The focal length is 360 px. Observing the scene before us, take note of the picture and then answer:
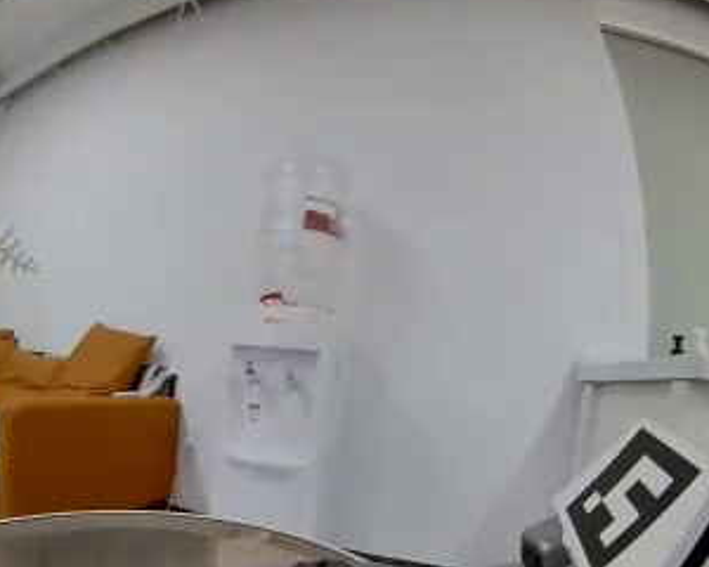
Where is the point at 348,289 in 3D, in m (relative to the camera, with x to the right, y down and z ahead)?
(-0.020, 0.019, 1.248)

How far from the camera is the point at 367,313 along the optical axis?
1213 millimetres

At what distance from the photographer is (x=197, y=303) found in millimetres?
1343

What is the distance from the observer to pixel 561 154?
50.27 inches

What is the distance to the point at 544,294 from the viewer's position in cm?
113.9

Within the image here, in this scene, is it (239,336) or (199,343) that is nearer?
(239,336)

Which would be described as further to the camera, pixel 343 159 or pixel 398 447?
pixel 343 159

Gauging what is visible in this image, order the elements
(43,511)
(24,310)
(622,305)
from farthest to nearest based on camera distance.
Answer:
(24,310)
(622,305)
(43,511)

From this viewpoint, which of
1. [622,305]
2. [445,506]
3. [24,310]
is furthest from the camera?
[24,310]

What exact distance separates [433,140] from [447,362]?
827mm

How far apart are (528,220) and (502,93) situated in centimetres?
57.0

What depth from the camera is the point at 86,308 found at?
1.470m

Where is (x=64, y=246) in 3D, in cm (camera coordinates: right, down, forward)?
(-153.8, -28.5, 162.3)

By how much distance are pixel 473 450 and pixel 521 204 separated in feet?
2.798

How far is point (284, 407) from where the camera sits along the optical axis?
2.825 feet

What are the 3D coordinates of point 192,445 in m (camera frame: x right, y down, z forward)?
(-0.625, 0.602, 1.179)

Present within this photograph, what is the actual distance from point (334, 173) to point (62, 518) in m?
1.077

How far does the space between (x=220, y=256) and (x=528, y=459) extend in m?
1.334

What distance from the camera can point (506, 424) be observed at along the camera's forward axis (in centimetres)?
103.8

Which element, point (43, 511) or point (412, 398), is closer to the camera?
point (43, 511)

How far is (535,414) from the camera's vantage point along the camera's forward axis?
3.387 ft

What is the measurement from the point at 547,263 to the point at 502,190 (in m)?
0.300

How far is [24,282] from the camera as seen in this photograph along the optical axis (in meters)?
1.647
